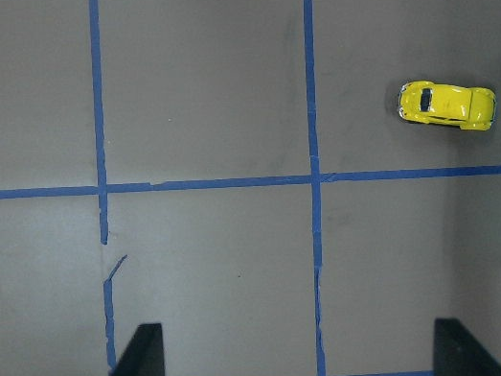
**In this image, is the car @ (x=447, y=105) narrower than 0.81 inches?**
nope

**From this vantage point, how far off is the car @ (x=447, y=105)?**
Somewhere near 47.9 centimetres.

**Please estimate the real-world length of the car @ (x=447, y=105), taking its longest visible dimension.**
10.3 centimetres, roughly.

